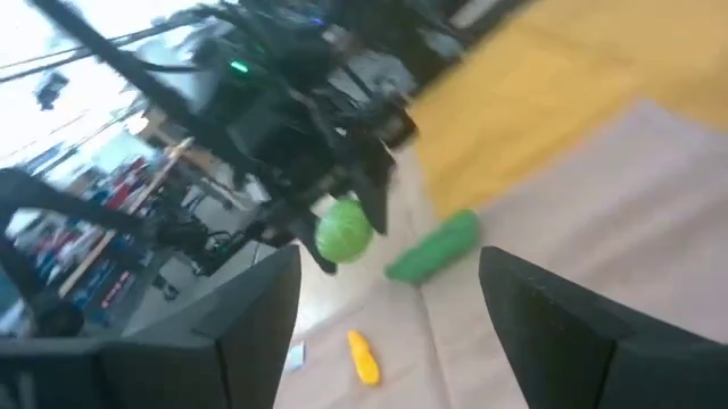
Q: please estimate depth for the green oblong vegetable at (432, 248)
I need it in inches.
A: Roughly 12.5 inches
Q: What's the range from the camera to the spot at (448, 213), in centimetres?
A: Roughly 37.5 centimetres
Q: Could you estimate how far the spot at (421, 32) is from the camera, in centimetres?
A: Roughly 59.1 centimetres
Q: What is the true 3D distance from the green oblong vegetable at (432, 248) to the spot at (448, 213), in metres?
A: Roughly 0.071 metres
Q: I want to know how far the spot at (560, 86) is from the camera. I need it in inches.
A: Roughly 14.9 inches
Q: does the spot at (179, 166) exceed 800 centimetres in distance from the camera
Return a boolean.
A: False
